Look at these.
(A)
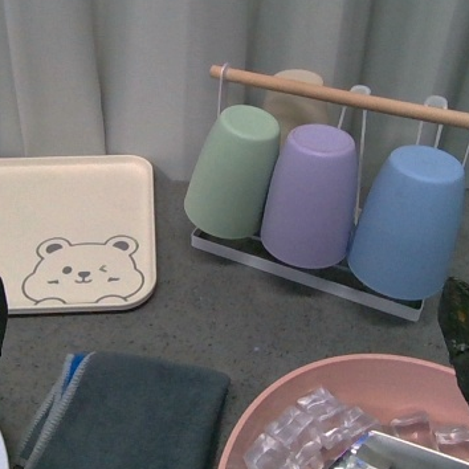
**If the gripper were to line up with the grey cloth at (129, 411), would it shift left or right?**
left

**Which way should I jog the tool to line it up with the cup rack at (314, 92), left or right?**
right

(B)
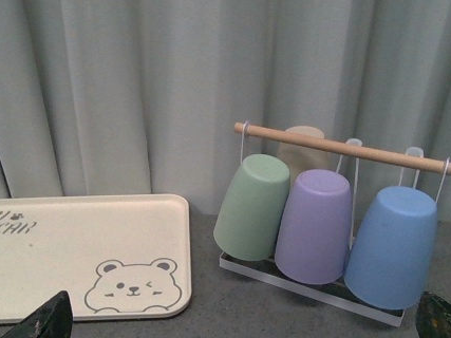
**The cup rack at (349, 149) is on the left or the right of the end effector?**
right

